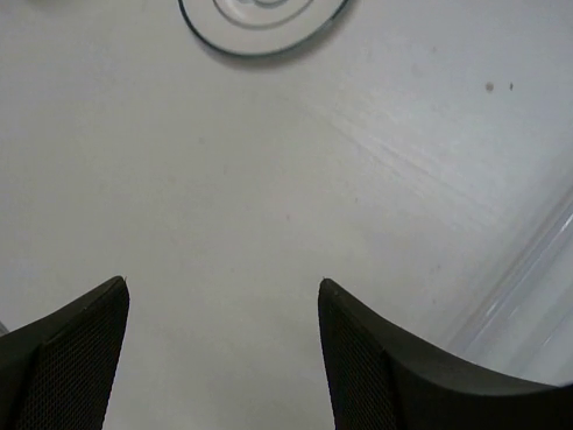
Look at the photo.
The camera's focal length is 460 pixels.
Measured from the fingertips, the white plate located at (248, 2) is 374 millimeters away.
